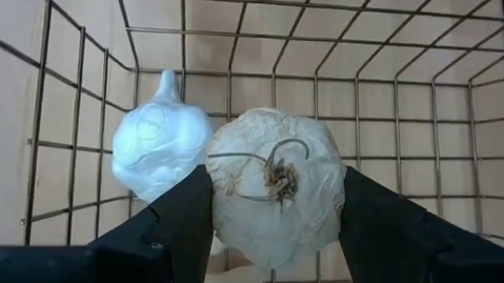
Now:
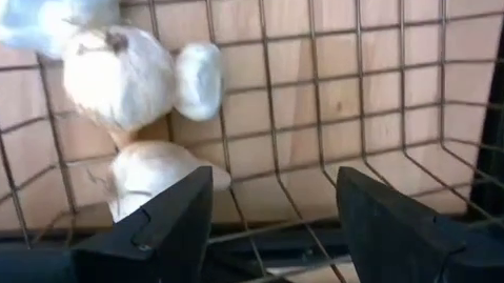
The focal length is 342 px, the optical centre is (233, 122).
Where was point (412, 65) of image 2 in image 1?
hidden
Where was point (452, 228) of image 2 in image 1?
on the gripper
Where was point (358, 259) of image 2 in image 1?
on the gripper
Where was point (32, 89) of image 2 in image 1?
hidden
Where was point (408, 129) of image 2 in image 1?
hidden
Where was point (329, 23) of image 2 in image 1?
hidden
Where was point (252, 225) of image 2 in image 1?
out of view
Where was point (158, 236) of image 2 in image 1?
on the gripper
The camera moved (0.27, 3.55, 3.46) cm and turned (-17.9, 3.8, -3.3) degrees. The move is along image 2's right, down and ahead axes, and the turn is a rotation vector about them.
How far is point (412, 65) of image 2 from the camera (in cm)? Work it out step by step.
In image 1: hidden, so can't triangulate
Depth by eye ≈ 21.1 cm
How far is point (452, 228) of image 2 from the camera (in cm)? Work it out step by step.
In image 1: it moves with the camera, so can't triangulate
Depth by eye ≈ 6.6 cm
